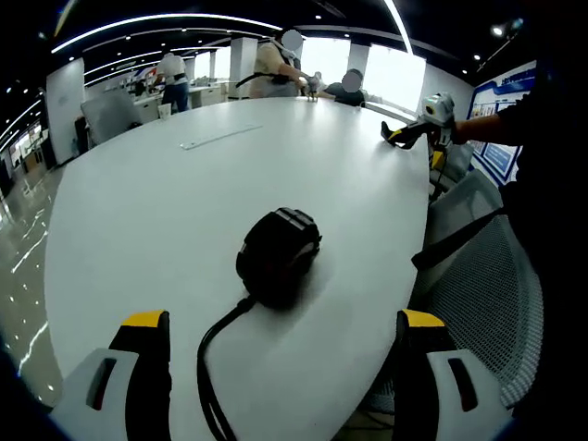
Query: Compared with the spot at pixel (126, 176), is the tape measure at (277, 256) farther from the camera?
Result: no
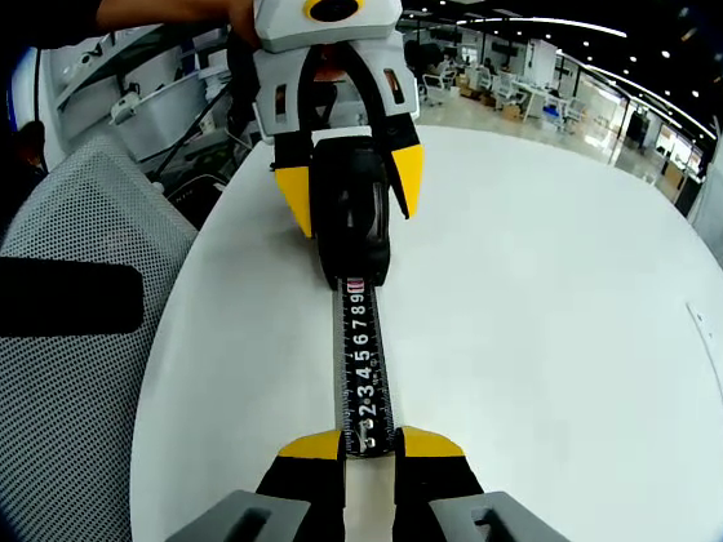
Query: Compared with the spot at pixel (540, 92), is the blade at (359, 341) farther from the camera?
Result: no
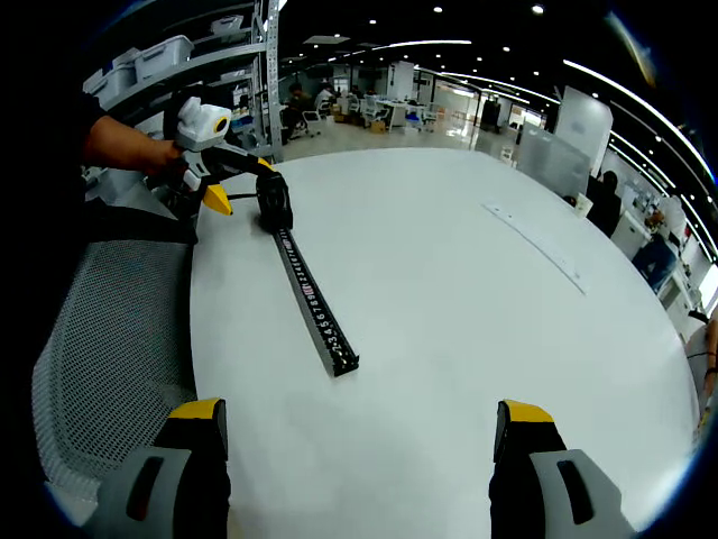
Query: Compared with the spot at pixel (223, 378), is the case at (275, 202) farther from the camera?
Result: yes
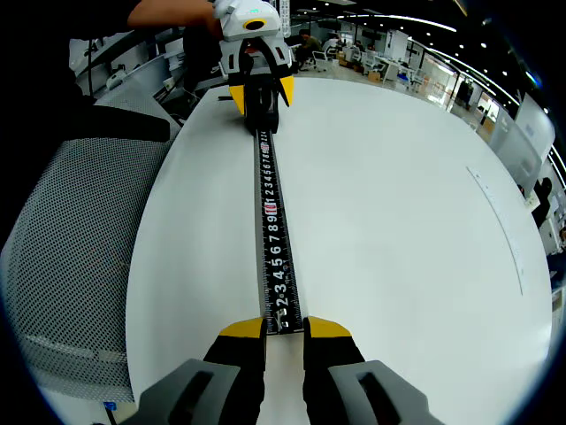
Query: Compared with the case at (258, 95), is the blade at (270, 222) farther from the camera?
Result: no
